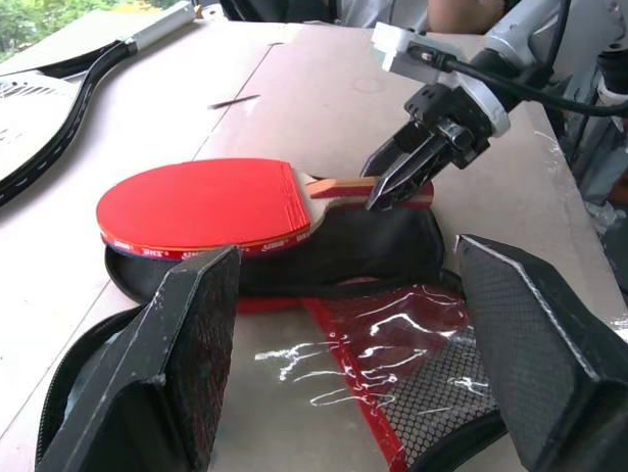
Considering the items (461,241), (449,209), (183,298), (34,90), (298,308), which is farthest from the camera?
(34,90)

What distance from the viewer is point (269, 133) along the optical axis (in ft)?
1.46

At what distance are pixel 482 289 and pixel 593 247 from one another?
0.30 meters

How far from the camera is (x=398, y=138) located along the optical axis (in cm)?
32.1

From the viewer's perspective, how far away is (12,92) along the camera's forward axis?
19.90 inches

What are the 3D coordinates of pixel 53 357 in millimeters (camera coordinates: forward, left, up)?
(259, 170, -79)

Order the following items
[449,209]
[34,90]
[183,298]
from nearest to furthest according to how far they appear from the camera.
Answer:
1. [183,298]
2. [449,209]
3. [34,90]

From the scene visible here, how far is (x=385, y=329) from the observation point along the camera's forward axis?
0.27m

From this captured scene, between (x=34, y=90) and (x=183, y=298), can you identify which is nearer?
(x=183, y=298)

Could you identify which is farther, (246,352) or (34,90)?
(34,90)

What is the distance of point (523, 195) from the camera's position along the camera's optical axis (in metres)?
0.37

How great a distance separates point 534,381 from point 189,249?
0.689ft

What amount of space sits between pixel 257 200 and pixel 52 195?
22.5cm

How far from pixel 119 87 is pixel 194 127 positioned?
0.514 feet

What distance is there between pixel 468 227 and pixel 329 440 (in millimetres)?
205

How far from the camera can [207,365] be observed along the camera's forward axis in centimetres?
7.3

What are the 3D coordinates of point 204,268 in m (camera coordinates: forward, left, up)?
(0.077, 0.021, -0.006)

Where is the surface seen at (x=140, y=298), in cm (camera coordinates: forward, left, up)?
(28.0, 12.1, -4.4)

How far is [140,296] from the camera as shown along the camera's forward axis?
281mm

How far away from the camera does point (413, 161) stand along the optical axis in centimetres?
27.6

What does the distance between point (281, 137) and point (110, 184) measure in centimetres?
17.8

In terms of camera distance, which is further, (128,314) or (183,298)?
(128,314)

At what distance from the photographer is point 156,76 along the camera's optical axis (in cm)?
54.6
